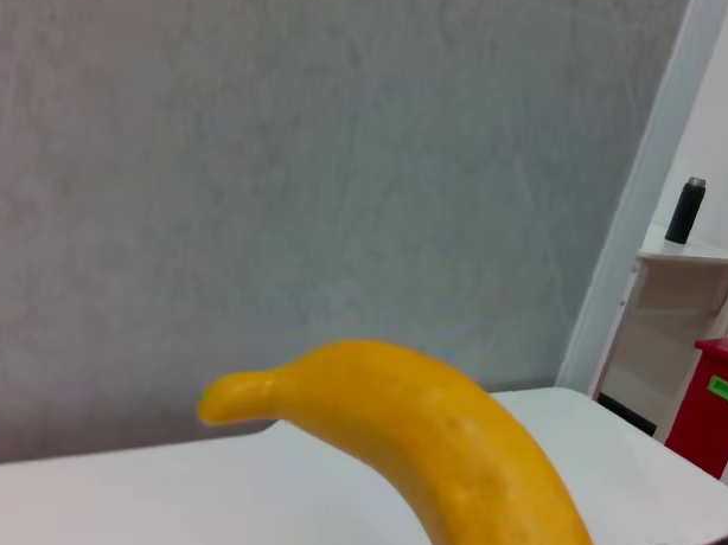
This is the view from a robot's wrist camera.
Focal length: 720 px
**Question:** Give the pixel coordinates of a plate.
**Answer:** I can't answer that: there isn't a plate in the photo.

**Question:** Does the photo show a grey wall? Write 1 for yes and 0 for no.
**Answer:** 1

**Question:** How far off is the table located at 158,500 from whoever took this picture? Use inches. Reply in plain English.
**Answer:** Measured from the camera, the table located at 158,500 is 18.2 in away.

